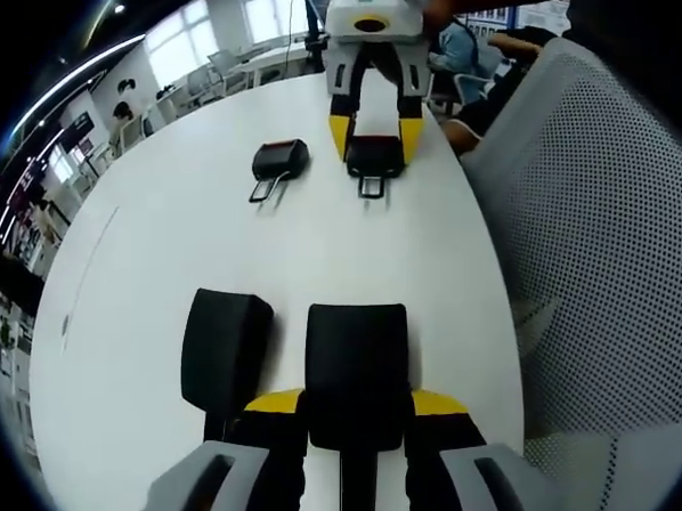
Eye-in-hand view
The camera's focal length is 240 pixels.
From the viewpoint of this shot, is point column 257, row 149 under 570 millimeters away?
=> Yes
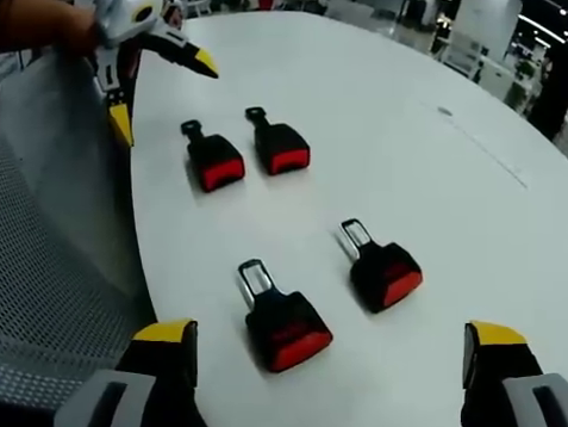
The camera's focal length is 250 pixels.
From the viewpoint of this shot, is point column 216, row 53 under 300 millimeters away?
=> No
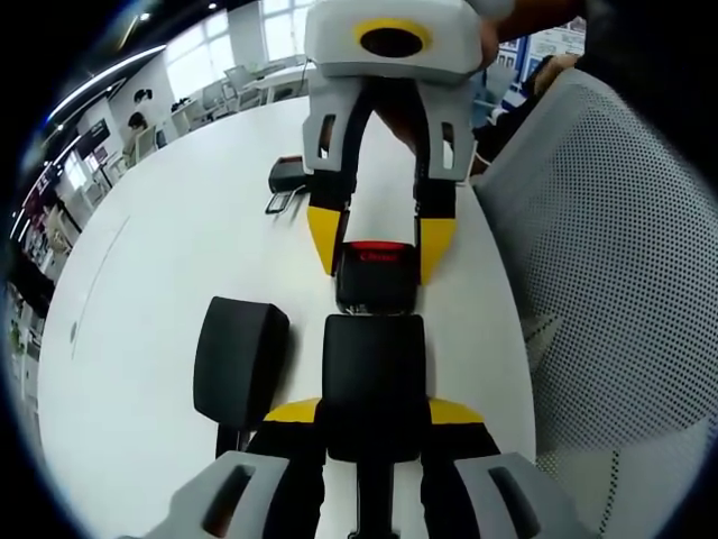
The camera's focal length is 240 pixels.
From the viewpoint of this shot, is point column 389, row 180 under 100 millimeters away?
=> No
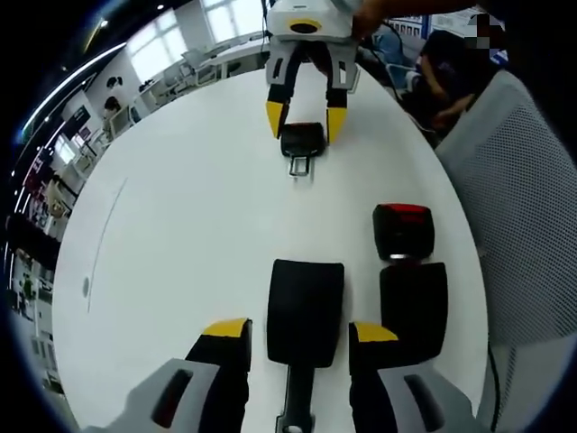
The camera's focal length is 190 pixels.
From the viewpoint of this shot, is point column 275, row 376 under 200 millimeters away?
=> Yes
